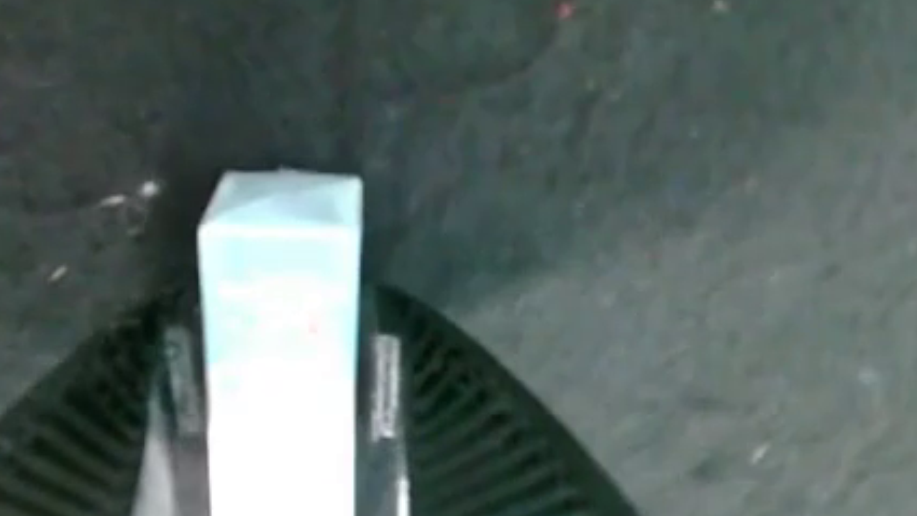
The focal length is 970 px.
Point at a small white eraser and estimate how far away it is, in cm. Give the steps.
Pixel: (281, 232)
Opposite edges: (208, 418), (354, 418)
Size in the image = 354 - 208 = 146 px
True size ~ 1.7 cm
Depth = focal length * true size / size in the image = 970 * 1.7 / 146 = 11.3 cm
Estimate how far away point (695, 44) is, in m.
0.119
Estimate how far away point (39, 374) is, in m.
0.124
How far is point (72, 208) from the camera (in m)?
0.116
